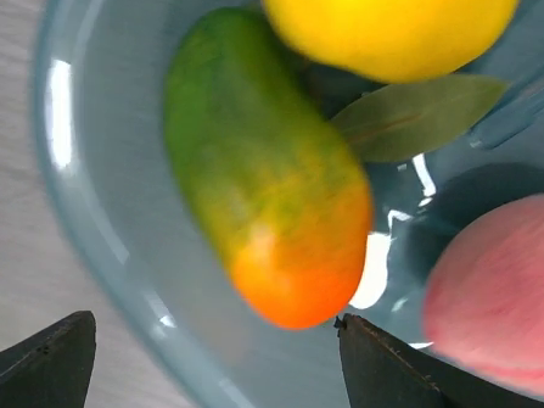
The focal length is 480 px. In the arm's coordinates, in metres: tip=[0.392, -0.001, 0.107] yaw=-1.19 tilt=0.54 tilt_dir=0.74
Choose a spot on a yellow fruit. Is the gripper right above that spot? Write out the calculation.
Yellow fruit: at (385, 28)
Going straight down, the gripper lands at: (233, 286)
Gap right in the picture ≈ 0.043 m
Gap up in the picture ≈ 0.086 m
Picture right, in the arm's axes = (cos(yaw), sin(yaw)) = (cos(-1.19), sin(-1.19)) = (0.372, -0.928)
Picture up, in the arm's axes = (-sin(yaw), cos(yaw)) = (0.928, 0.372)
Move = gap right · picture right + gap up · picture up = 0.043 · (0.372, -0.928) + 0.086 · (0.928, 0.372) = (0.096, -0.008) m
Goal = tip + move = (0.392, -0.001) + (0.096, -0.008) = (0.488, -0.009) m
Length of the move = √(0.096² + (-0.008)²) = 0.096 m
Lined up (within 0.02 m)? 0.096 ≥ 0.02, so no
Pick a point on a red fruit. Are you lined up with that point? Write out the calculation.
Red fruit: at (517, 306)
Going straight down, the gripper lands at: (233, 286)
Gap right in the picture ≈ 0.096 m
Gap up in the picture ≈ 0.005 m (measured in the arm's xy plane; from this camera angle, the point appears below the landing spot)
Picture right, in the arm's axes = (cos(yaw), sin(yaw)) = (cos(-1.19), sin(-1.19)) = (0.372, -0.928)
Picture up, in the arm's axes = (-sin(yaw), cos(yaw)) = (0.928, 0.372)
Move = gap right · picture right + gap up · picture up = 0.096 · (0.372, -0.928) + 0.005 · (0.928, 0.372) = (0.040, -0.087) m
Goal = tip + move = (0.392, -0.001) + (0.040, -0.087) = (0.432, -0.088) m
Length of the move = √(0.040² + (-0.087)²) = 0.096 m
Lined up (within 0.02 m)? 0.096 ≥ 0.02, so no
